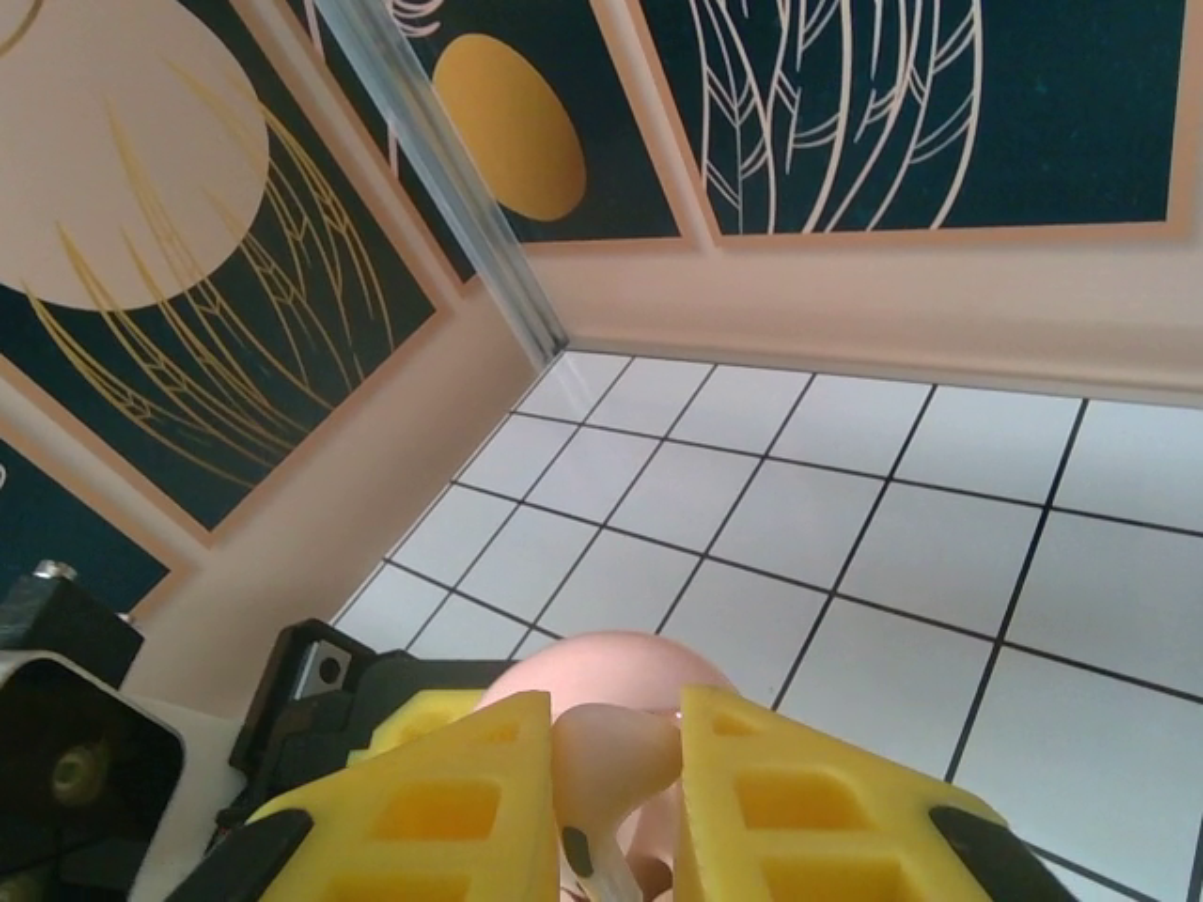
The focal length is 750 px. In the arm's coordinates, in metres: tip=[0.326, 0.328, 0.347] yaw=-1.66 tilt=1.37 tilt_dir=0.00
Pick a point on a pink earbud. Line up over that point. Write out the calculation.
Pink earbud: pixel (606, 739)
Spot straight below the gripper: (617, 732)
Gap right in the image ≈ 0.002 m
Gap up in the image ≈ -0.006 m
Image right, in the arm's axes = (cos(yaw), sin(yaw)) = (cos(-1.66), sin(-1.66)) = (-0.089, -0.996)
Image up, in the arm's axes = (-sin(yaw), cos(yaw)) = (0.996, -0.089)
Move = gap right × image right + gap up × image up = 0.002 × (-0.089, -0.996) + (-0.006) × (0.996, -0.089) = (-0.006, -0.001) m
Target = tip + move = (0.326, 0.328) + (-0.006, -0.001) = (0.320, 0.327) m
Length of the move = √((-0.006)² + (-0.001)²) = 0.006 m
Lined up already (within 0.02 m)? 0.006 < 0.02, so yes
